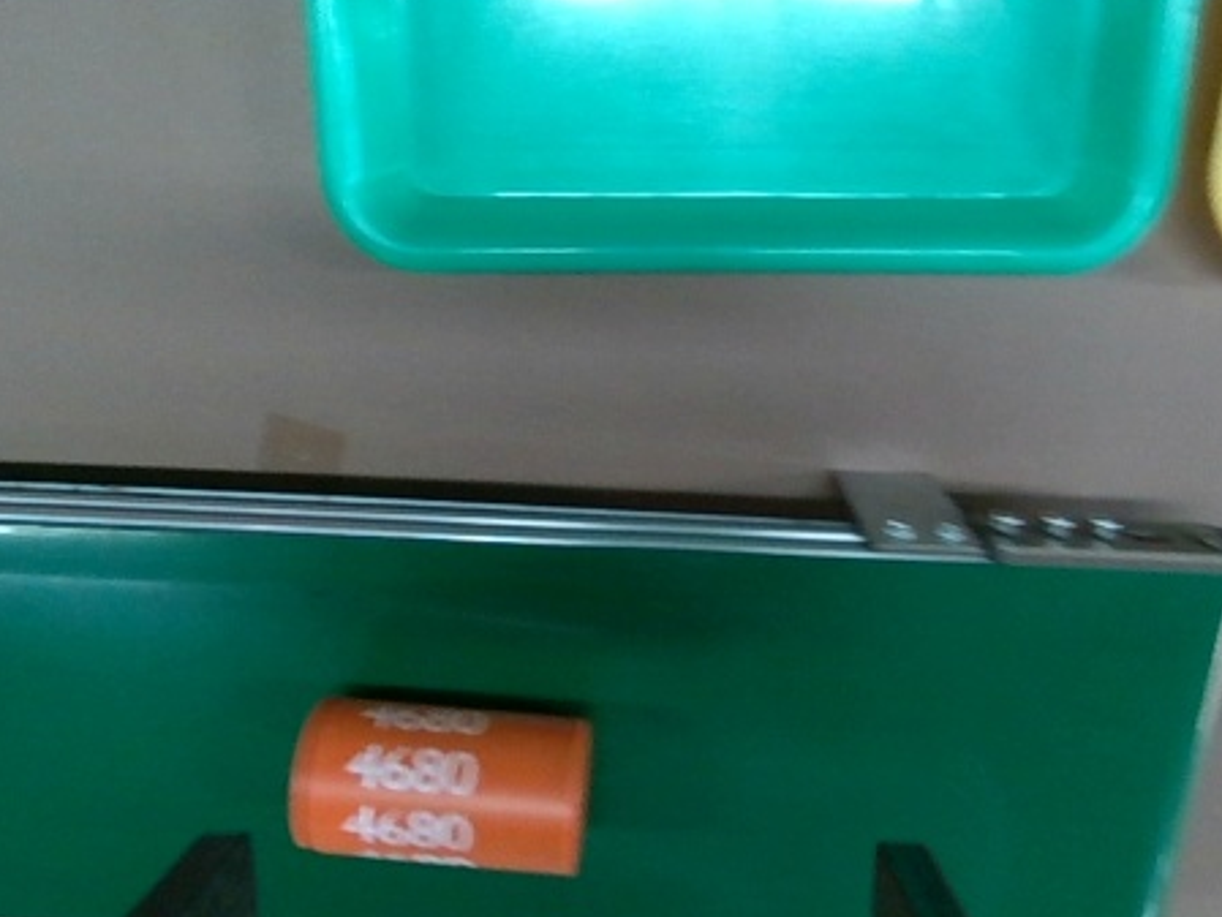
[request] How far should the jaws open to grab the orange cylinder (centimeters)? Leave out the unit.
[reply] 4.4
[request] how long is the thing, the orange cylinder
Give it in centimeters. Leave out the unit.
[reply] 8.7
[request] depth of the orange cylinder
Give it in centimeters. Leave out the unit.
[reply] 30.6
